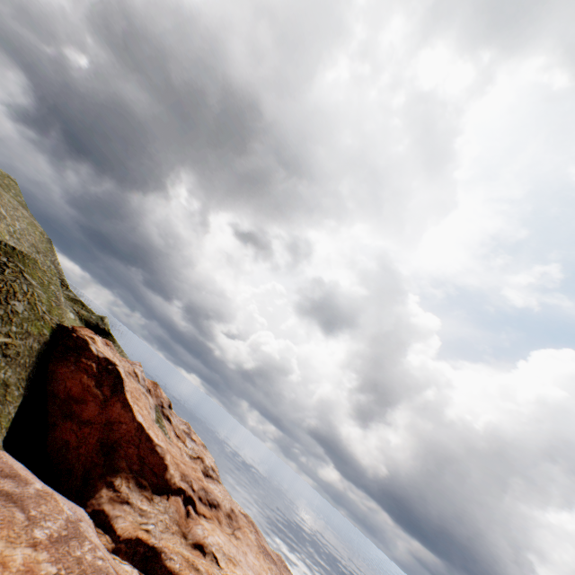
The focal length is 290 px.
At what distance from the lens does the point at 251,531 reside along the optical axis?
1694 inches

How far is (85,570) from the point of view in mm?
17344

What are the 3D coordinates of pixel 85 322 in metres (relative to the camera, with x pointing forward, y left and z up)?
(52.88, 37.10, -6.36)

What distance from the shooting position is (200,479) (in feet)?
135

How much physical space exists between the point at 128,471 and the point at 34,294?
77.3 ft

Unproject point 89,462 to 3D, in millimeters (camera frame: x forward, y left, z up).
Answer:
(29328, 20209, -17826)

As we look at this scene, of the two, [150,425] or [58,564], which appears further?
[150,425]

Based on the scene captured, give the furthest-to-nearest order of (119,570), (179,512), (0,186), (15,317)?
1. (0,186)
2. (179,512)
3. (15,317)
4. (119,570)

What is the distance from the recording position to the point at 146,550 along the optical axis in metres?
26.5

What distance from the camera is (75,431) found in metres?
30.8

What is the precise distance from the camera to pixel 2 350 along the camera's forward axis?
93.1 feet

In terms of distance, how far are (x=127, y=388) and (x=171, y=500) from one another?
1432 centimetres

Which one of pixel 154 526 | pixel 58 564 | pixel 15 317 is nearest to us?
pixel 58 564

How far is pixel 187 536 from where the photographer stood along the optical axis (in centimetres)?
3272

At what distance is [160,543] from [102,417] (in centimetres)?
1391

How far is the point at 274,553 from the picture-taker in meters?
45.7

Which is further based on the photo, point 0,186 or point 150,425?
point 0,186

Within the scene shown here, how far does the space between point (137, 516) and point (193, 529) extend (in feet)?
26.3

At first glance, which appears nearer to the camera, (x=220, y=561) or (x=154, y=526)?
(x=154, y=526)

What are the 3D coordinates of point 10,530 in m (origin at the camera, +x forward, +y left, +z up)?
(16.42, 15.83, -13.88)

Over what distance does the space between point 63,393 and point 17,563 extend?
20423 millimetres

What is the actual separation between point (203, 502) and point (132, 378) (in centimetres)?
2030

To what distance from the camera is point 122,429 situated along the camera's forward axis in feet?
108
